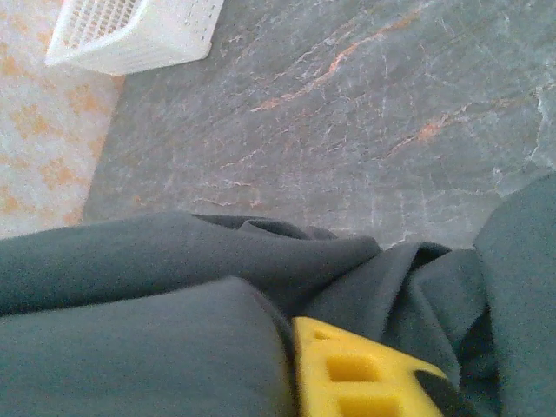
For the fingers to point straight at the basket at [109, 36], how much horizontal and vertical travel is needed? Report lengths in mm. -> 188 millimeters to the left, then 78 millimeters up.
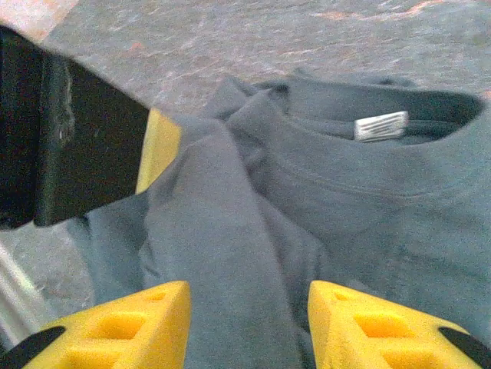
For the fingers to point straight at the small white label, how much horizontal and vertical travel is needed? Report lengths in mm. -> 75 millimeters to the right, then 27 millimeters up.
